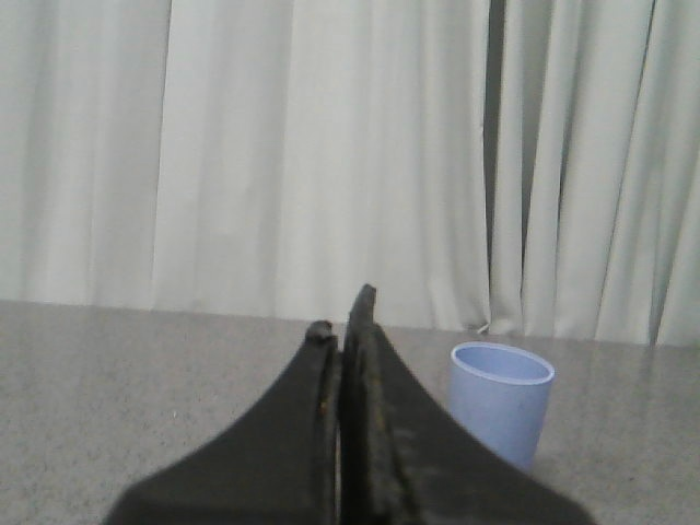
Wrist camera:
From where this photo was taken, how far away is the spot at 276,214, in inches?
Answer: around 31.5 inches
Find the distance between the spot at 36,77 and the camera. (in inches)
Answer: around 29.3 inches
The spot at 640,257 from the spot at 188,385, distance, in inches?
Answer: around 28.4 inches
